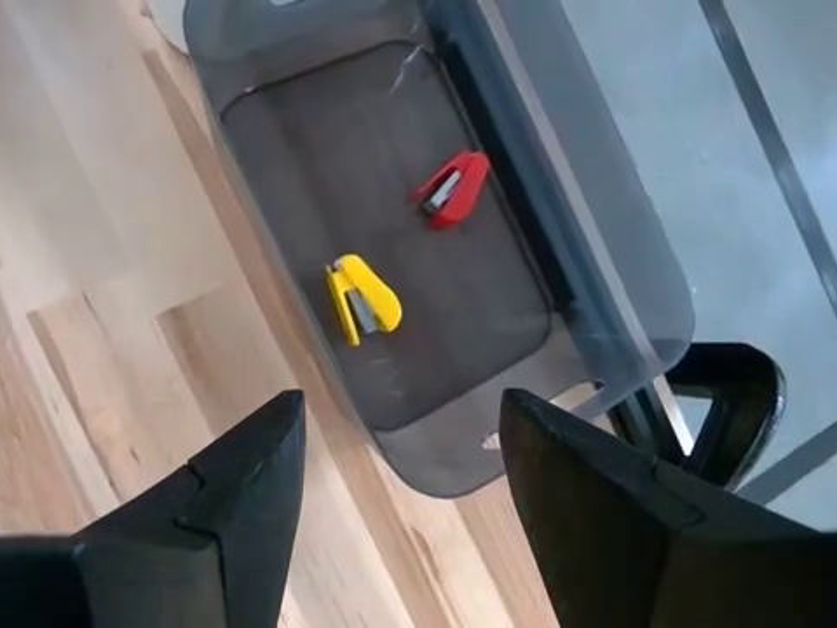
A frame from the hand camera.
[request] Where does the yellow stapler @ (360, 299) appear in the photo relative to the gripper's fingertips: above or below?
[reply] above
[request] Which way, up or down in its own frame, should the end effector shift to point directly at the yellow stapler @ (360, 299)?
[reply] down
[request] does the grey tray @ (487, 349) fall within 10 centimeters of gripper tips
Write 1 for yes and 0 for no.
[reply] 0
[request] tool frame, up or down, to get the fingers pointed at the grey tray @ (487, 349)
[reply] down
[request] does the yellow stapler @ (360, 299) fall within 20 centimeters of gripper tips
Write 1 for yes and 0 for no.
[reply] 1
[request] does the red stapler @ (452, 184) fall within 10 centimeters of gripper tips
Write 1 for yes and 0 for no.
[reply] 0
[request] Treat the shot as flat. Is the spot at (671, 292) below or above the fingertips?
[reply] above
